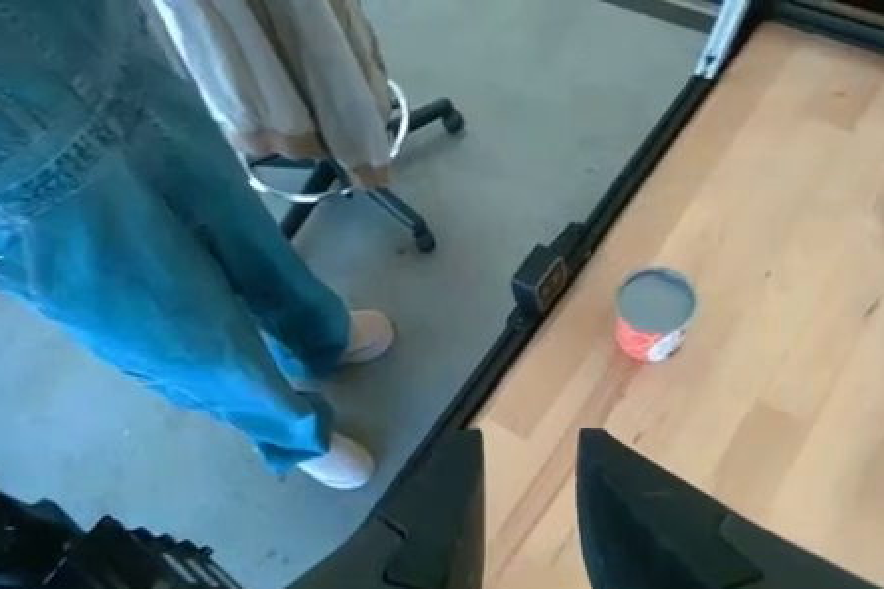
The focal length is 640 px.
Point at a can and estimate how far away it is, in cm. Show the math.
Position in the image: (655, 294)
Edge pixels: (656, 268), (656, 361)
Size in the image = 361 − 268 = 93 px
Actual size ≈ 7.9 cm
Distance from the camera = focal length × actual size / size in the image = 640 × 7.9 / 93 = 54.4 cm
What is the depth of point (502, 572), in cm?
51.3
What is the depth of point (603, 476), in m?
0.088
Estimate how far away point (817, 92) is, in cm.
65.3
